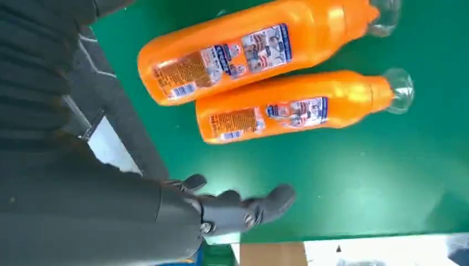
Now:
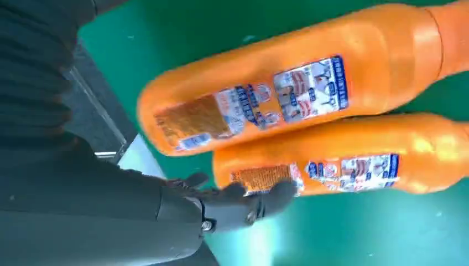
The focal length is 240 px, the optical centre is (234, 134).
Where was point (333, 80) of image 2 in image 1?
[281, 40]
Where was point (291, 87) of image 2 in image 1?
[254, 46]
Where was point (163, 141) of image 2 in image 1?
[159, 90]
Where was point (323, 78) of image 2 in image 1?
[275, 38]
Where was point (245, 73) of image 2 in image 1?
[222, 35]
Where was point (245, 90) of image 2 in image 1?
[222, 48]
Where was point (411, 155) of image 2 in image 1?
[335, 98]
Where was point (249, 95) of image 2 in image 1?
[225, 51]
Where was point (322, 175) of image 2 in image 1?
[277, 115]
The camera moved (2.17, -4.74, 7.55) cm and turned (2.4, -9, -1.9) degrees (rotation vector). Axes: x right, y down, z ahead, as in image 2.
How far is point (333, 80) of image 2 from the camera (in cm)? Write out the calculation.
Match in image 1: (281, 40)
Lens distortion: small
Without the rotation = (281, 40) rotated by (-2.4, 9, 1.9) degrees = (324, 50)
Parallax in y = 50 - 80 = -30 px
Pixels from centre = 50 - 134 = -84 px
Depth = (focal length * move down - pixels from centre * move ahead) / parallax = (240 * (-4.74) - (-84) * 7.55) / (-30) = (-1137.6 - (-634.2)) / (-30) = -503.4 / (-30) = 16.8 cm
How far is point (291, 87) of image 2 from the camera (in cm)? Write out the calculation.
Match in image 1: (254, 46)
Lens distortion: small
Without the rotation = (254, 46) rotated by (-2.4, 9, 1.9) degrees = (295, 56)
Parallax in y = 56 - 87 = -31 px
Pixels from centre = 56 - 134 = -78 px
Depth = (focal length * move down - pixels from centre * move ahead) / parallax = (240 * (-4.74) - (-78) * 7.55) / (-31) = (-1137.6 - (-588.9)) / (-31) = -548.7 / (-31) = 17.7 cm
